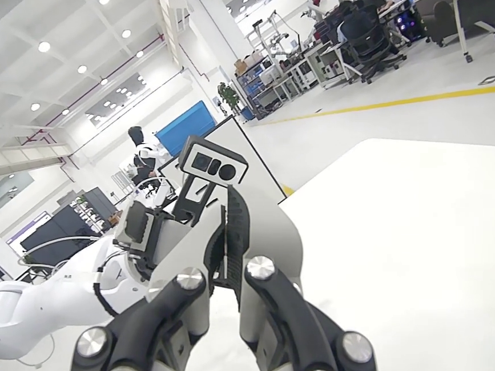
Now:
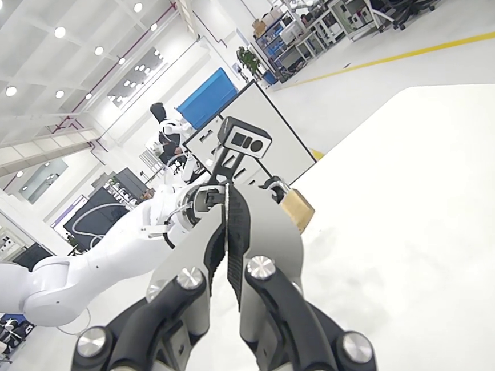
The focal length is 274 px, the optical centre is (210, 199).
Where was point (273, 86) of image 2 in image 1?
[250, 122]
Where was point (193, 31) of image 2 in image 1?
[178, 62]
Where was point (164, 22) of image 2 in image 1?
[150, 51]
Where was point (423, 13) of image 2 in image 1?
[388, 71]
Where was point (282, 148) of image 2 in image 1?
[255, 181]
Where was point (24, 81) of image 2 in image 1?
[0, 90]
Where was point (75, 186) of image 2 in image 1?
[39, 201]
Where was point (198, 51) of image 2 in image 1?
[181, 82]
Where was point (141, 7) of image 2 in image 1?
[130, 34]
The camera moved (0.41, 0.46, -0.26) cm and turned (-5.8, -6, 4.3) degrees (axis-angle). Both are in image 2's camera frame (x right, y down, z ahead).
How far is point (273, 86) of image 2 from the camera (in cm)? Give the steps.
In image 1: (250, 122)
Lens distortion: small
Without the rotation = (250, 122) rotated by (5.8, 6, -4.3) degrees = (274, 85)
Shift in x = 274 − 273 = 1 px, too small to triangulate
Depth by eye ≈ 622.6 cm
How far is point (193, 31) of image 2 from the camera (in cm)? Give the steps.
In image 1: (178, 62)
Lens distortion: small
Without the rotation = (178, 62) rotated by (5.8, 6, -4.3) degrees = (194, 29)
Shift in y = 29 − 31 = -2 px, too small to triangulate
Depth by eye ≈ 600.0 cm
